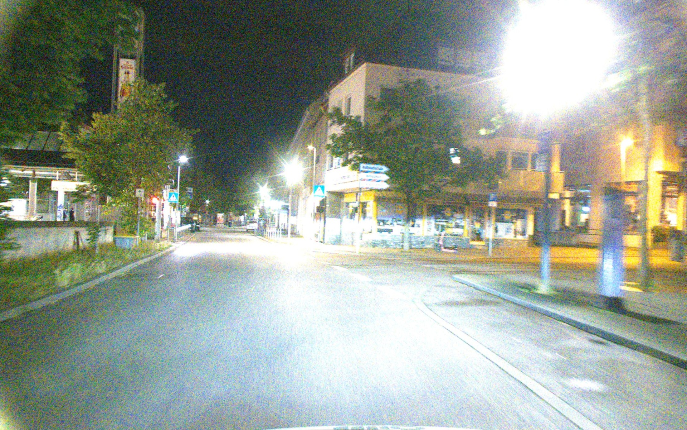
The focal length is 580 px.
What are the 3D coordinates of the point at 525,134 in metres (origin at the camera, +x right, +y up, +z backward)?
(10.01, 4.15, -32.83)

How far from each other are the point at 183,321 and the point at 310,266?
9817mm

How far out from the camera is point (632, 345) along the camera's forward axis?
697 centimetres

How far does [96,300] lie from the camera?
991 centimetres

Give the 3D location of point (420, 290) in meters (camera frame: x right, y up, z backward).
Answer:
(1.45, -1.52, -11.75)

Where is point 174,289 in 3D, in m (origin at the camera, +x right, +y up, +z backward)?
(-3.47, -1.48, -11.49)

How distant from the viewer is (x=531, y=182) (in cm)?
3295

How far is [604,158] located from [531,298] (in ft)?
106

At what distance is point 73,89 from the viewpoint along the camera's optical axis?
448 inches

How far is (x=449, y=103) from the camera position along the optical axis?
28707 millimetres

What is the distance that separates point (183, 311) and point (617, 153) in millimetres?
35556

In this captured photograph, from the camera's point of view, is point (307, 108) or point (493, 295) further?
point (307, 108)

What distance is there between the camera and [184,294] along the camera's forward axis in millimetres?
10847

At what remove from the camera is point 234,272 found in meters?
15.2

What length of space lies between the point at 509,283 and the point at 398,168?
600 inches

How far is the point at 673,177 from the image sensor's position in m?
35.3

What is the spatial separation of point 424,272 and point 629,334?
28.8 feet

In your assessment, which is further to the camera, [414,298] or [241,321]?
[414,298]

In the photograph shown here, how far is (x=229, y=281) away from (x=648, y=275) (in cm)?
1062

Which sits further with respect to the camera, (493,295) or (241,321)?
(493,295)

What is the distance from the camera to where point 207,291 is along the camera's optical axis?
11.4 metres

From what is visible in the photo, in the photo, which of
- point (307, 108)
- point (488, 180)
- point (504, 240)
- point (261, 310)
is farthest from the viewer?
point (307, 108)

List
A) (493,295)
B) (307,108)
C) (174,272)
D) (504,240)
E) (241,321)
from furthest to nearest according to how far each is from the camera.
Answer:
1. (307,108)
2. (504,240)
3. (174,272)
4. (493,295)
5. (241,321)
